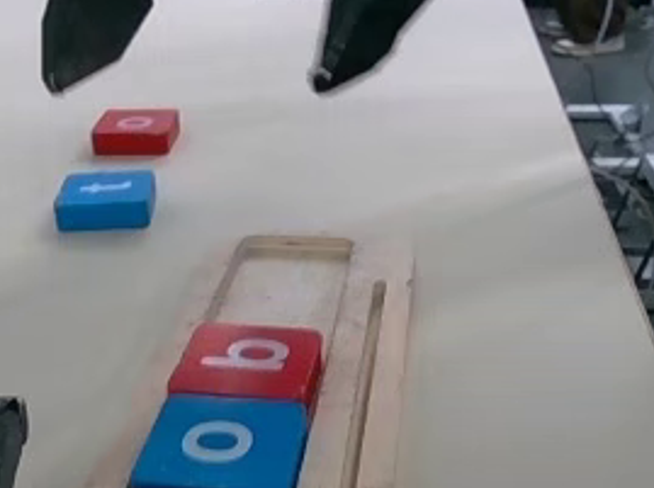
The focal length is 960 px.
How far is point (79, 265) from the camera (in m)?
0.276
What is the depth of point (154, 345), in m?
0.236
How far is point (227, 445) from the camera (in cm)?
18.3
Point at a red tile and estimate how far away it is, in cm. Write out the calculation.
Position in the image: (134, 132)
Edge pixels: (91, 132), (178, 132)
Span in pixels = 178 - 91 = 87 px
True span: about 3.2 cm
Distance = focal length * true span / span in pixels = 960 * 3.2 / 87 = 35.3 cm
